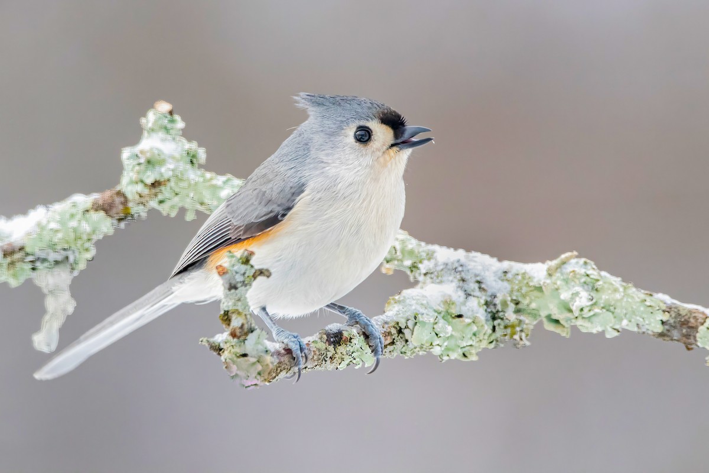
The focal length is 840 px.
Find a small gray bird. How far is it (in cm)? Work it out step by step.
Pixel: (293, 227)
Endpoints: (38, 377), (426, 128)
Size in the image = sqrt((426 - 38)**2 + (377 - 128)**2) = 461 px
Real size ~ 14.0 cm
Depth = focal length * real size / size in the image = 840 * 14.0 / 461 = 25.5 cm
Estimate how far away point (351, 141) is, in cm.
25.8
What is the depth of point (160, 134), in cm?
26.0
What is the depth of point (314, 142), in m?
0.26
